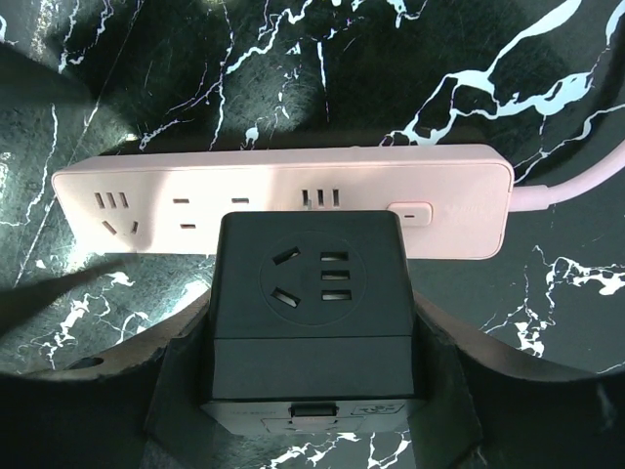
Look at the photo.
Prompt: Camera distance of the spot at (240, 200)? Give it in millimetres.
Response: Roughly 164 millimetres.

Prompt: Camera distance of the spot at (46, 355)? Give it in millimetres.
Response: Roughly 290 millimetres.

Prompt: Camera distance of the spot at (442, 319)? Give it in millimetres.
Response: Roughly 101 millimetres.

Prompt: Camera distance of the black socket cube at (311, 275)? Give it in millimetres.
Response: Roughly 110 millimetres.

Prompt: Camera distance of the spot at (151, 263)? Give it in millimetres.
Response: Roughly 227 millimetres.

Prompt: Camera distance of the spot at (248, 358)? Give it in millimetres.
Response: Roughly 98 millimetres.

